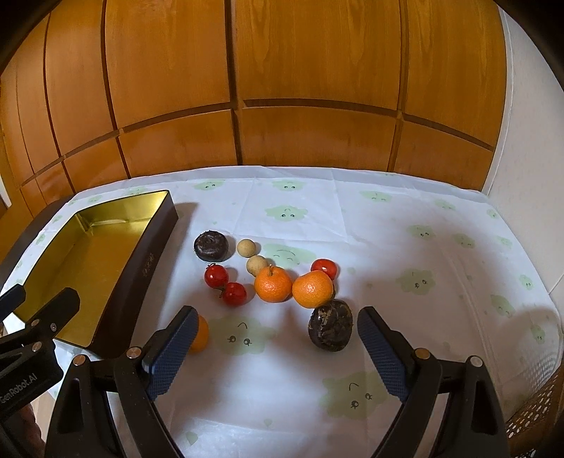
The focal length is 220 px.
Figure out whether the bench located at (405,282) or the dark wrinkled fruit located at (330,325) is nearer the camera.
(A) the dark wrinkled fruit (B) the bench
(A)

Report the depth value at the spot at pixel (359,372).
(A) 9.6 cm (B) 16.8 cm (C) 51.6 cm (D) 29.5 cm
(B)

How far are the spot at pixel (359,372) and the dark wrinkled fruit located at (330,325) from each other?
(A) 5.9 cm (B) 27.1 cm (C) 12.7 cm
(A)

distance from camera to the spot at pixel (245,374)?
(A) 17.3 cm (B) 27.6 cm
(A)

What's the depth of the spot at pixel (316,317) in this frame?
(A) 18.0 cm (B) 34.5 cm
(A)

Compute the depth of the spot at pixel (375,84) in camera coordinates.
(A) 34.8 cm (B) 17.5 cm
(A)

